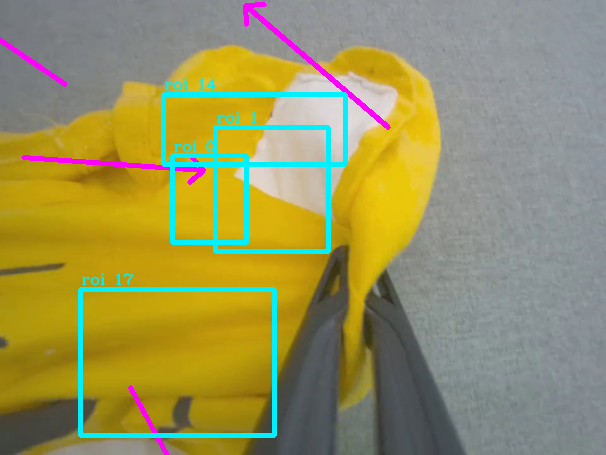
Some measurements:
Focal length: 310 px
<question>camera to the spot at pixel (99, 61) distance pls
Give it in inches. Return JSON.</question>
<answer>{"estimate_in": 7.4}</answer>
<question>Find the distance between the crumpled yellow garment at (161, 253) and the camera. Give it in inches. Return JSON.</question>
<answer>{"estimate_in": 5.4}</answer>
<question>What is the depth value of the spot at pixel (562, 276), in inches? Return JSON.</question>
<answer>{"estimate_in": 5.2}</answer>
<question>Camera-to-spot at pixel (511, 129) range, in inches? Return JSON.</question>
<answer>{"estimate_in": 6.4}</answer>
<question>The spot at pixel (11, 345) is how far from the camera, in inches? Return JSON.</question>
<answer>{"estimate_in": 5.0}</answer>
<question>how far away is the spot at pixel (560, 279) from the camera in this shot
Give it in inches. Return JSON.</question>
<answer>{"estimate_in": 5.2}</answer>
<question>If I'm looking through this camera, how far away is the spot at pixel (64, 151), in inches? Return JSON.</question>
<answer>{"estimate_in": 5.9}</answer>
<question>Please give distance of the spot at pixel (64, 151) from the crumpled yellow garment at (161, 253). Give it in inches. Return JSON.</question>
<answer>{"estimate_in": 2.7}</answer>
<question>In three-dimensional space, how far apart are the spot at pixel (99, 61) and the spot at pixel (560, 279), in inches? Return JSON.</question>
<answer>{"estimate_in": 10.7}</answer>
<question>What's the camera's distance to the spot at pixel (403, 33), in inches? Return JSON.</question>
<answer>{"estimate_in": 7.6}</answer>
